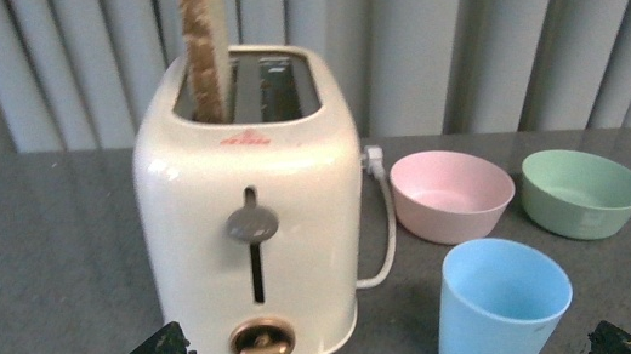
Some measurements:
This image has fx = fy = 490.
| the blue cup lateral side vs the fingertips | right |
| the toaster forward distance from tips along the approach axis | 0.135 m |
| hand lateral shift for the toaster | left 0.052 m |
